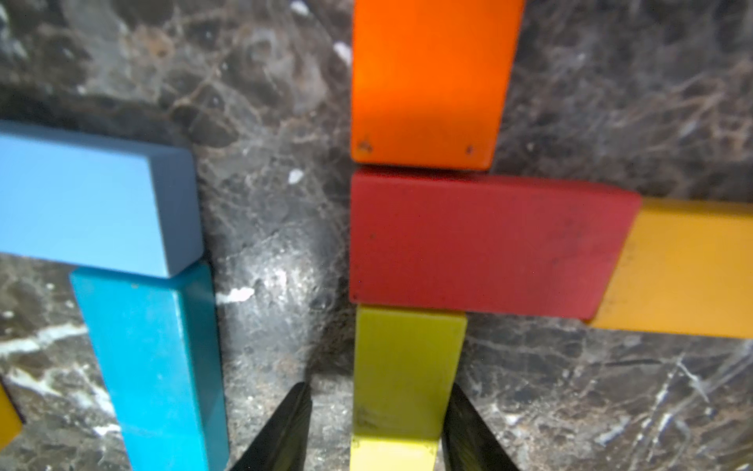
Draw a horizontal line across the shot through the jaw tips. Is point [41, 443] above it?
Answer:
No.
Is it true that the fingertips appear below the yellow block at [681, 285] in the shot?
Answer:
Yes.
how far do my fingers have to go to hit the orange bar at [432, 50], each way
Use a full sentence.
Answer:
The move is 1.0 cm right, 9.5 cm up and 0.5 cm back.
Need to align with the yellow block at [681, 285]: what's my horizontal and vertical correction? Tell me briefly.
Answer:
7.3 cm right and 5.1 cm up.
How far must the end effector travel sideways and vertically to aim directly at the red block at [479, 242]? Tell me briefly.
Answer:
The offset is 2.4 cm right and 6.0 cm up.
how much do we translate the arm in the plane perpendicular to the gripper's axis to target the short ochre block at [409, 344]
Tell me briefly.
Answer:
The move is 0.9 cm right and 3.2 cm up.
